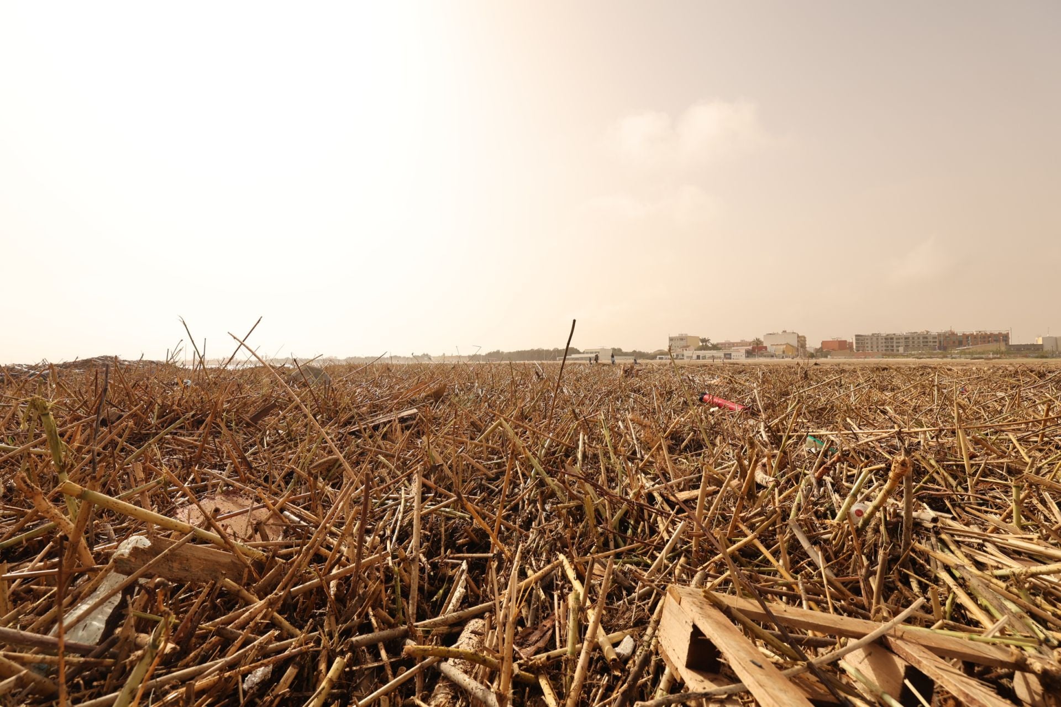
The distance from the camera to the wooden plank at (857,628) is 1.029 m.
